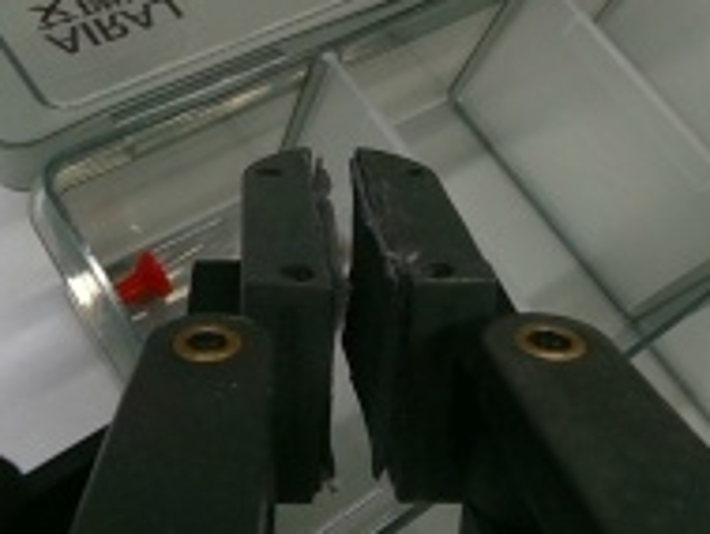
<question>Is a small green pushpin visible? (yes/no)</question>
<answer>No</answer>
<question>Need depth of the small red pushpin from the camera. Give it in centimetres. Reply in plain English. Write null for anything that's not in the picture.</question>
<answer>14.1 centimeters or so.</answer>
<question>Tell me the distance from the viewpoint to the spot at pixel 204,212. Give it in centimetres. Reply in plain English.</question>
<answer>The camera is 15.6 centimeters from the spot at pixel 204,212.</answer>
